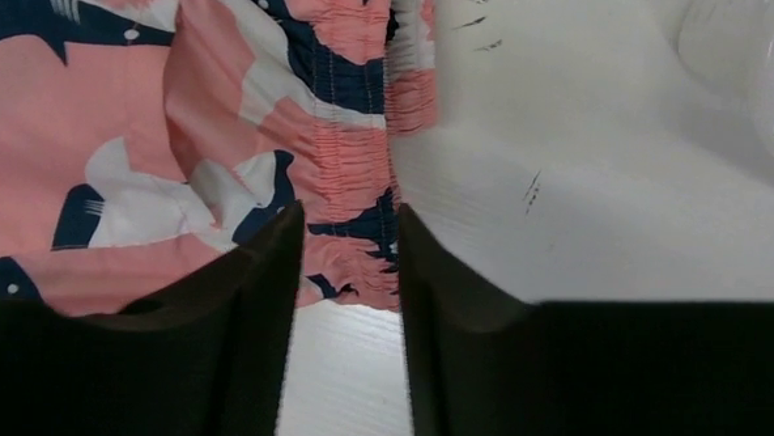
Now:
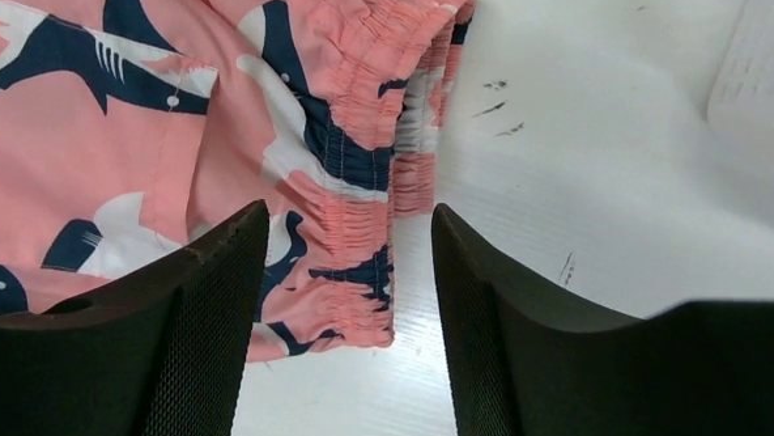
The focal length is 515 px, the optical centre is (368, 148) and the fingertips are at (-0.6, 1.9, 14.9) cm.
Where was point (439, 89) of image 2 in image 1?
[430, 2]
